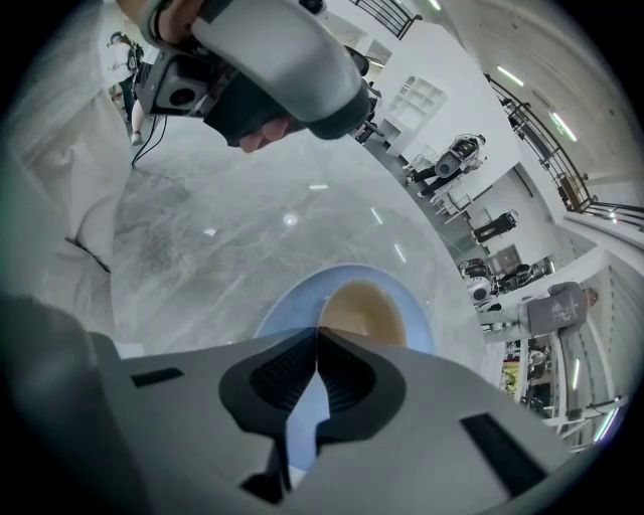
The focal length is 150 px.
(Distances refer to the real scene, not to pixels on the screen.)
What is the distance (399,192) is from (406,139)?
146.53 inches

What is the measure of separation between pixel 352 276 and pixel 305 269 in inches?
2.43

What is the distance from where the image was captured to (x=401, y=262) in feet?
0.895

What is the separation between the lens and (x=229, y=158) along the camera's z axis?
0.778 ft

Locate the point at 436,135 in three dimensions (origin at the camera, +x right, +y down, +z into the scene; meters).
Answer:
(2.469, -2.522, 2.244)

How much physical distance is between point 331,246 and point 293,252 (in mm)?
60

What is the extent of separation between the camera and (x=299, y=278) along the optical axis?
0.617 ft

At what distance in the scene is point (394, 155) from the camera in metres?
3.067

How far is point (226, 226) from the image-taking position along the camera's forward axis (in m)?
0.182

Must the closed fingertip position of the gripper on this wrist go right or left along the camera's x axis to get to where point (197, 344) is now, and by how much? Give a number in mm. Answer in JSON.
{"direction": "left", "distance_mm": 117}

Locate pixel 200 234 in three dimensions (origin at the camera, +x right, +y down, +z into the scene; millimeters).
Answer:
(-151, -24, 163)

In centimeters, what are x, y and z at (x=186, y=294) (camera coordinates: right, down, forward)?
(-14.5, 4.4, 13.1)

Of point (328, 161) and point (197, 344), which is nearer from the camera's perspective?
point (197, 344)

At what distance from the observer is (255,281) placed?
0.548 ft

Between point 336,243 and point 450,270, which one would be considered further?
point 450,270

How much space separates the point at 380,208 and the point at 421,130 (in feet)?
13.241

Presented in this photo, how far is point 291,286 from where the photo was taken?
18.0 cm

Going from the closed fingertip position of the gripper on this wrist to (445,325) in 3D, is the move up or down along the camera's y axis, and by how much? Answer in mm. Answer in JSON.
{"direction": "down", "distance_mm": 96}

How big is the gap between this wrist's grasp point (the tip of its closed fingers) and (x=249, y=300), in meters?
0.087

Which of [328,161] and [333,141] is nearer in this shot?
[328,161]

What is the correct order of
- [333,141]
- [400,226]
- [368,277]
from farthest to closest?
[333,141]
[400,226]
[368,277]

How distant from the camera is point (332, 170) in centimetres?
32.9

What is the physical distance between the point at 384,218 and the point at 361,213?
0.209 ft

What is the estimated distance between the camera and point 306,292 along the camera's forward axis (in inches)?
6.05

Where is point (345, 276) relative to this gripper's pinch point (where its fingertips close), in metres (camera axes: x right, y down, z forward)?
(0.037, -0.027, 0.067)

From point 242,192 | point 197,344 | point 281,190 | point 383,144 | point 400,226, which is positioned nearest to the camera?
point 197,344

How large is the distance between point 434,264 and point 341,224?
259mm
